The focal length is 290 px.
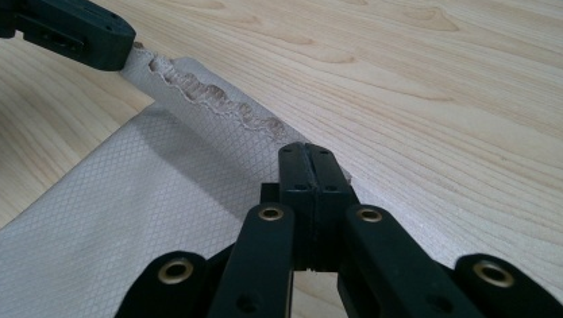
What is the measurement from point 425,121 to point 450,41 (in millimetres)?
71

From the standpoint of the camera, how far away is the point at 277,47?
0.676 ft

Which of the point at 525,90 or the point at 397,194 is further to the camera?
the point at 525,90

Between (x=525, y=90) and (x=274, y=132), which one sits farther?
(x=525, y=90)

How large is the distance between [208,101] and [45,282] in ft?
0.40

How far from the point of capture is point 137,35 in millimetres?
226

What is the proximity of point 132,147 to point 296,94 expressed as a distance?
0.341 feet

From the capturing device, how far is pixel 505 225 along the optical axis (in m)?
0.14

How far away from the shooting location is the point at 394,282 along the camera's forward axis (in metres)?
0.05

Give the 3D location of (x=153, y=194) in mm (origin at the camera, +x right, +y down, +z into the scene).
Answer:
(-71, 20, 160)

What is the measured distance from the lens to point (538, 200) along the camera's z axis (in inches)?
5.56

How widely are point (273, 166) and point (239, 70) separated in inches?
4.61

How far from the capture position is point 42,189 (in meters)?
0.17

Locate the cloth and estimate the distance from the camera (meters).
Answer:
(128, 213), 0.155 meters

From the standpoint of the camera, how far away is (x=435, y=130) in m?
0.16

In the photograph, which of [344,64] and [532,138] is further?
[344,64]

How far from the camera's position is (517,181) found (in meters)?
0.15

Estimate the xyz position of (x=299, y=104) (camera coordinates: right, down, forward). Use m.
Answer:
(0.011, -0.034, 0.180)
